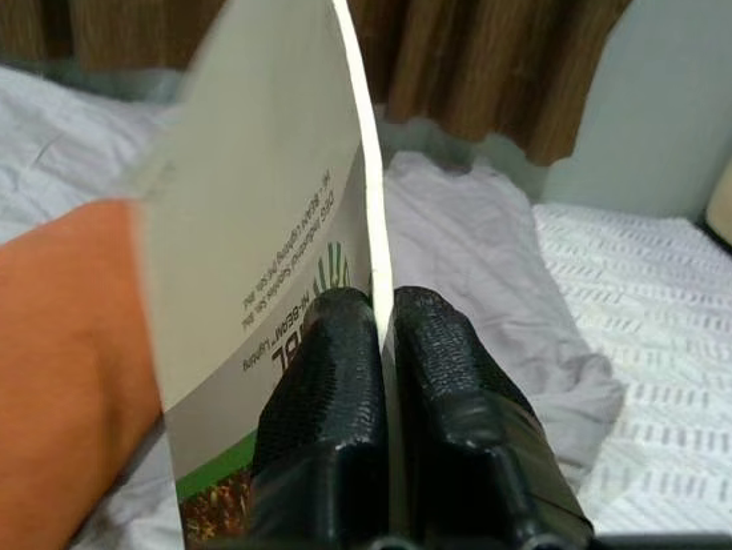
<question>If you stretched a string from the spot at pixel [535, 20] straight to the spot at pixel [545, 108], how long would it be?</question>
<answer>146 mm</answer>
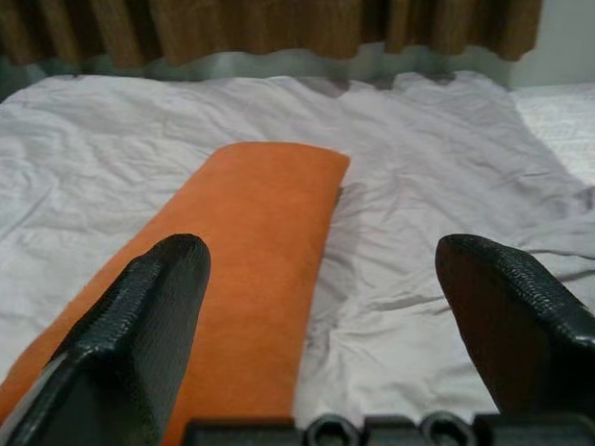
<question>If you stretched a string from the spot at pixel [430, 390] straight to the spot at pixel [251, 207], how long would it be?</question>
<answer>252 mm</answer>
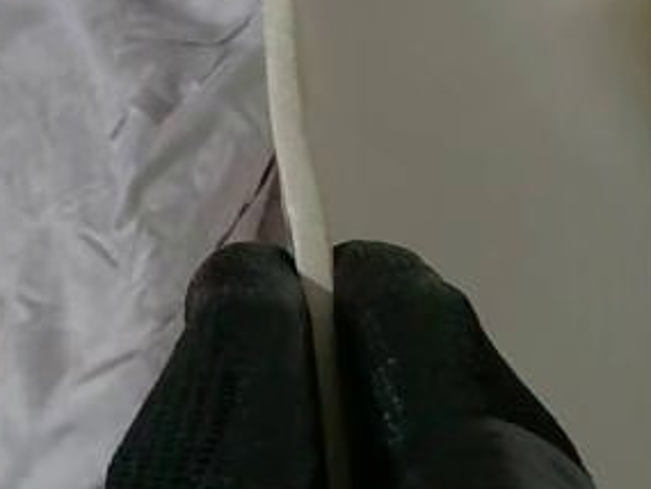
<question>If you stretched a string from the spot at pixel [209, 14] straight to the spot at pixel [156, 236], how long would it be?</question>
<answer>166 mm</answer>
